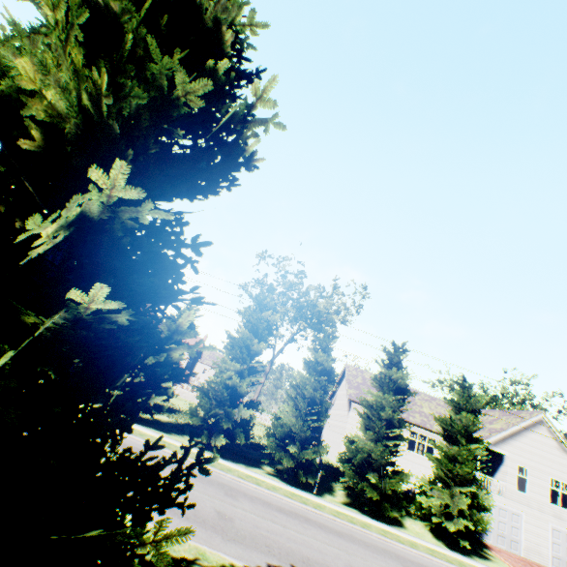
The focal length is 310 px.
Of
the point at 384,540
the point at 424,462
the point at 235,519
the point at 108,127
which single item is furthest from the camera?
the point at 424,462

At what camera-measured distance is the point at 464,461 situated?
21059 mm

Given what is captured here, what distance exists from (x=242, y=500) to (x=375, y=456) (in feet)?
35.3

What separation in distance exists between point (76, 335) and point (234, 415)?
1934 centimetres

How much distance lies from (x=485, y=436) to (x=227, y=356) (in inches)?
920

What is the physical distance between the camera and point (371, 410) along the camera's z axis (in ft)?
72.7

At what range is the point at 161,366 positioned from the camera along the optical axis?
3280 millimetres

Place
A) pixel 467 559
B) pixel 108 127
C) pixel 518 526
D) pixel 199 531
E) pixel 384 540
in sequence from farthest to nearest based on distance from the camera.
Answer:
pixel 518 526
pixel 467 559
pixel 384 540
pixel 199 531
pixel 108 127

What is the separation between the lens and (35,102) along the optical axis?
8.40 ft

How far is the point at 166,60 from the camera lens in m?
2.80

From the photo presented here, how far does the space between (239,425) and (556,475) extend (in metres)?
27.6

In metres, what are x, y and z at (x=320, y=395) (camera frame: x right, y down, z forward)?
(2.68, 8.05, 22.57)

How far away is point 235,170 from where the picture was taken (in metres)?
4.16

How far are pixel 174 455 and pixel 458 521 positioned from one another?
24.0m

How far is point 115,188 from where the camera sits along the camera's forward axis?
2494mm

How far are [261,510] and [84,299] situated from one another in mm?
14303

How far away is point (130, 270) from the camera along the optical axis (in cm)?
366

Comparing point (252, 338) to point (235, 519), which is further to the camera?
point (252, 338)

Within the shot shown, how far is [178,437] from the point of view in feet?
70.2

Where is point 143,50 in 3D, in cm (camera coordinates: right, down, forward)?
(-166, -276, 361)

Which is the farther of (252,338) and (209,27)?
(252,338)

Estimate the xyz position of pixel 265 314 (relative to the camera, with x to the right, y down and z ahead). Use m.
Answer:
(-1.39, 2.40, 23.96)

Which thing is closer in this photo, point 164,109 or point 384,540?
point 164,109
